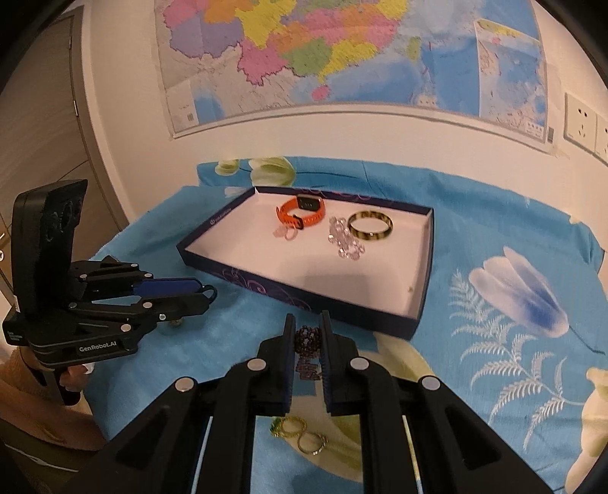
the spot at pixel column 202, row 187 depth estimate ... 52.1 cm
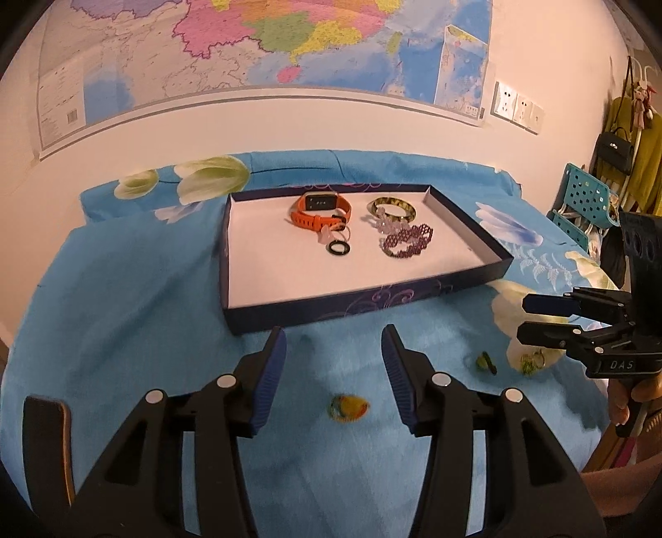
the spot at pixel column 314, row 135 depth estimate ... 38.1 cm
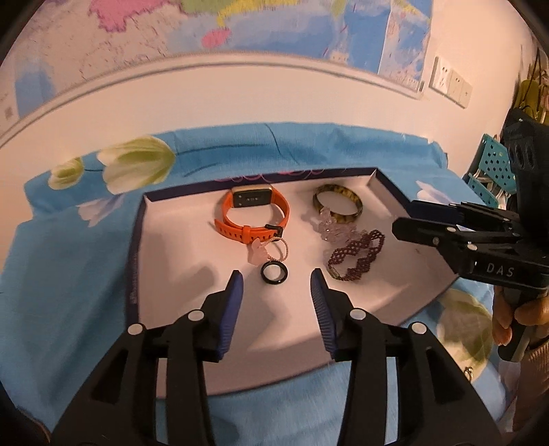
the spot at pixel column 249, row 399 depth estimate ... 10.1 cm
